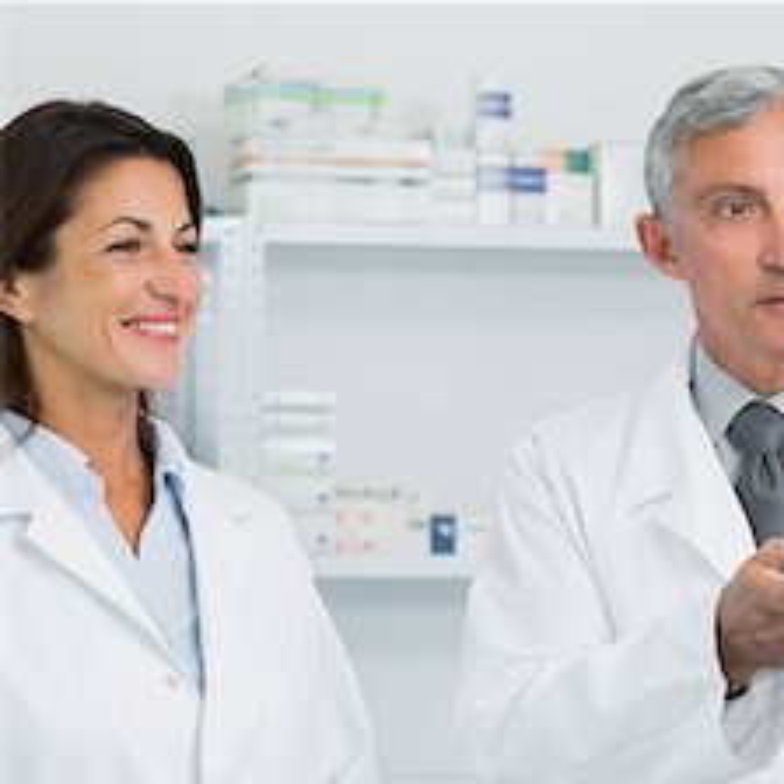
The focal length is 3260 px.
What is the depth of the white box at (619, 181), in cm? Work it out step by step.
Opposite edges: (617, 142), (621, 229)
Actual size ≈ 10.4 cm
Size in the image = sqrt((621 - 617)^2 + (229 - 142)^2) = 87 px
Distance from the camera = focal length * actual size / size in the image = 3260 * 10.4 / 87 = 389.7 cm
